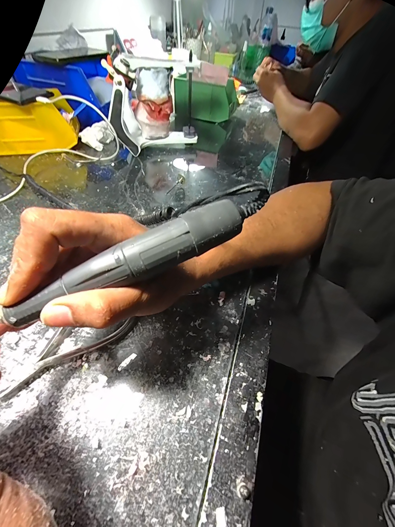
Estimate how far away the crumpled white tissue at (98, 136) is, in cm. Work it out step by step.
Opposite edges: (82, 143), (107, 123)
Real span: about 6.8 cm
Span in the image = sqrt((107 - 82)^2 + (143 - 123)^2) = 32 px
Focal length: about 210 px
Distance = focal length * real span / span in the image = 210 * 6.8 / 32 = 44.6 cm
